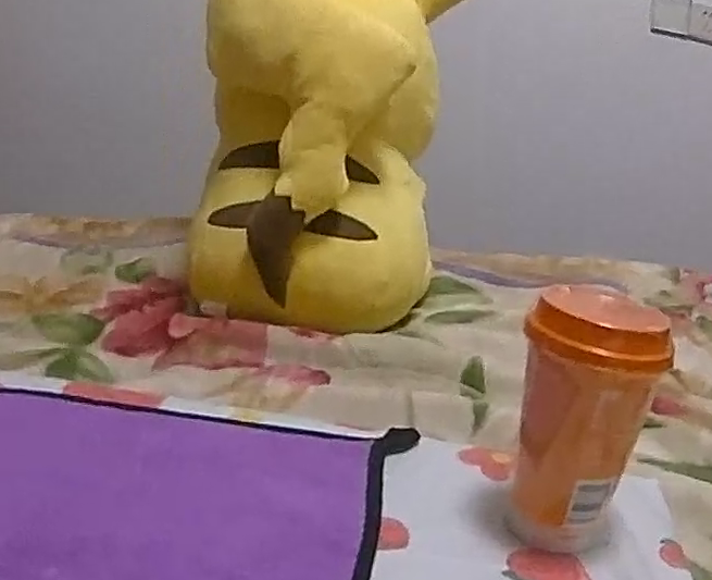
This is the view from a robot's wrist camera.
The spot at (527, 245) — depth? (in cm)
176.9 cm
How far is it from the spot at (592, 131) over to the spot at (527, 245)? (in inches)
11.7 in
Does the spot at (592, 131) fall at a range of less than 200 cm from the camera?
yes
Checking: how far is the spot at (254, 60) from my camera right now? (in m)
0.694 m
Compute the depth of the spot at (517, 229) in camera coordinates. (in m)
1.762 m
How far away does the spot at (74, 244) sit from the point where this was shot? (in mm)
978 mm
